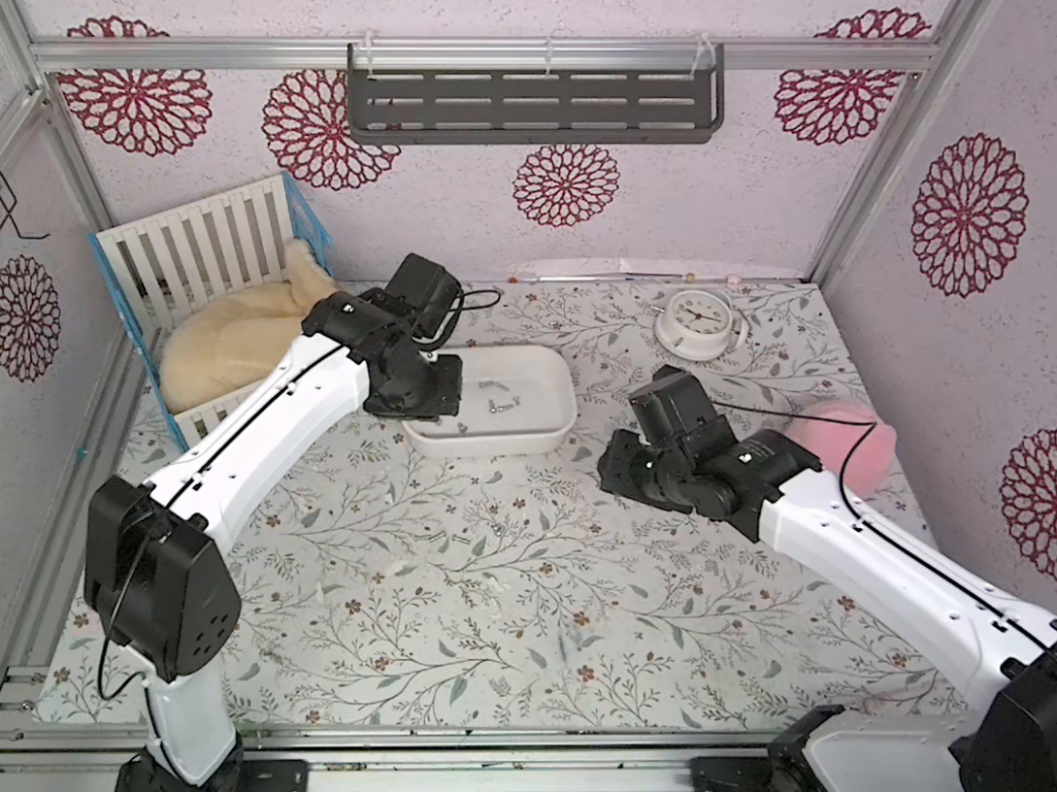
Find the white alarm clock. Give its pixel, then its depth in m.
(693, 324), 1.128 m
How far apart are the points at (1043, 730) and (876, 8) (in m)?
0.872
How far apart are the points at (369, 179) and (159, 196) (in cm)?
32.5
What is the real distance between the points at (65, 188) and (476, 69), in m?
0.629
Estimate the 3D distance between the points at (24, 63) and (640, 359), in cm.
95.6
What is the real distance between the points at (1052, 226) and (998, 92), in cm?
18.3
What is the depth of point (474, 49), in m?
0.938
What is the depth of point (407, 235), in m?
1.214
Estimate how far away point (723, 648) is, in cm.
85.8
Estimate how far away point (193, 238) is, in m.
1.070
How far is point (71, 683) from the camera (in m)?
0.832
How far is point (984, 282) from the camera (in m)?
0.907
